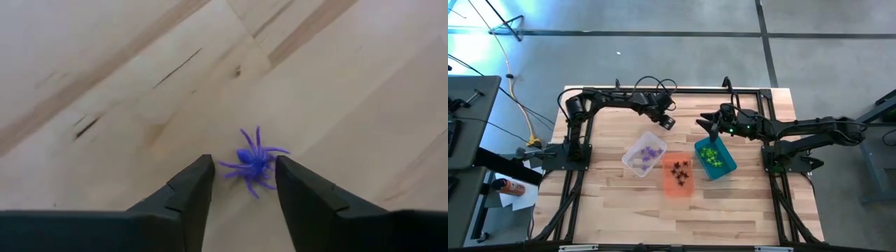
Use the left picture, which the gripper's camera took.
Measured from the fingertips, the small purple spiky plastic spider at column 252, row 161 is 0.4 centimetres away.
